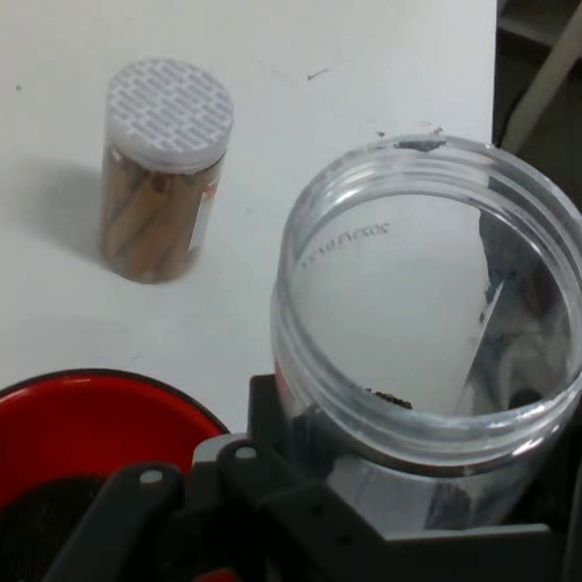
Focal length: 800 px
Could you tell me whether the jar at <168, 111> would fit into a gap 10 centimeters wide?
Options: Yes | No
Yes
